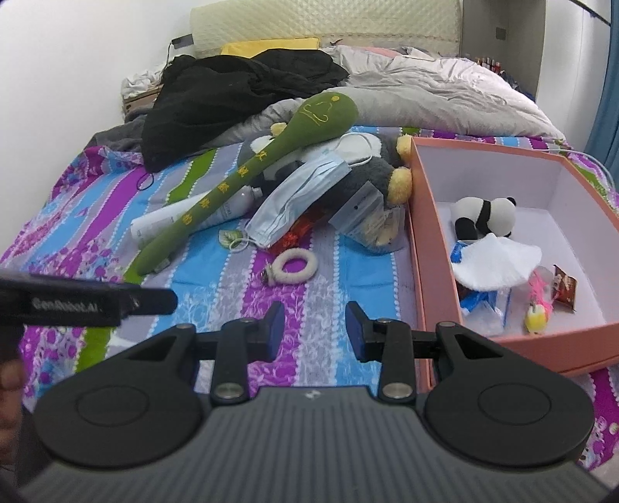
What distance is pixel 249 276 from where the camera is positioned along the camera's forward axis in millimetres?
377

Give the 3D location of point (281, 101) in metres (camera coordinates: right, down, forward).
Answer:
(-0.081, -0.339, 0.647)

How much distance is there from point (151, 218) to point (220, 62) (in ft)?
1.593

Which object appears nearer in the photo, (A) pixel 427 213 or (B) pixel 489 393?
(B) pixel 489 393

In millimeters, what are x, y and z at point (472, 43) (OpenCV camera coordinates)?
(1096, -1355, 1423)

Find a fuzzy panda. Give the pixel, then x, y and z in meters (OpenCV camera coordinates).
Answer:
[486, 217], at (0.251, -0.032, 0.366)

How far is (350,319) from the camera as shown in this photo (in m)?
0.121

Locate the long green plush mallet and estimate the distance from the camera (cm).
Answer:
(235, 179), 41.5 cm

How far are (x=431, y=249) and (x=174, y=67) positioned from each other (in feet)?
6.428

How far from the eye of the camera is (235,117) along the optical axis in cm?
62.8

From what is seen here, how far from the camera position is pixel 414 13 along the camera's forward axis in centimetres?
134.5

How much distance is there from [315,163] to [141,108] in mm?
980

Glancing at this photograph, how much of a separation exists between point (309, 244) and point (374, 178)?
133 mm

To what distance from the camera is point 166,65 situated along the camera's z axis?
59.38 inches

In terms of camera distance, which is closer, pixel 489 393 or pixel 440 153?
pixel 489 393

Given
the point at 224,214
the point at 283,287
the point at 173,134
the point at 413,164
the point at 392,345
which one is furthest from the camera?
the point at 173,134

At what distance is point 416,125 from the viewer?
62.1 cm

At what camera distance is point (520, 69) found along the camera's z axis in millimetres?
1306

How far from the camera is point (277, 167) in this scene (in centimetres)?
44.4

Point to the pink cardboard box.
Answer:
[420,240]
